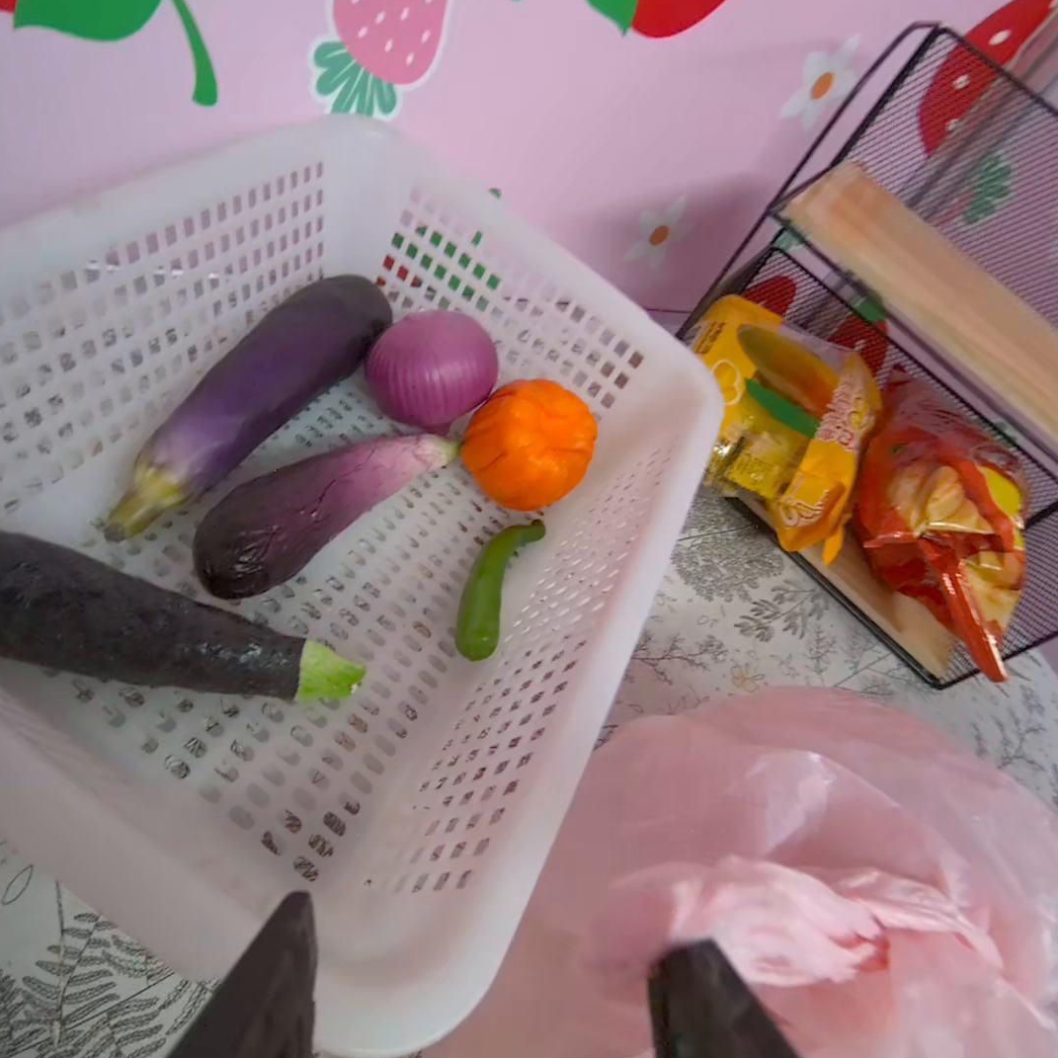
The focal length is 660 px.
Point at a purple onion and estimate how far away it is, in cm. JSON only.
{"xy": [430, 363], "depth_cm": 35.2}
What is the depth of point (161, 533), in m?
0.302
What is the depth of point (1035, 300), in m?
0.580
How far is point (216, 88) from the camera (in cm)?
35.9
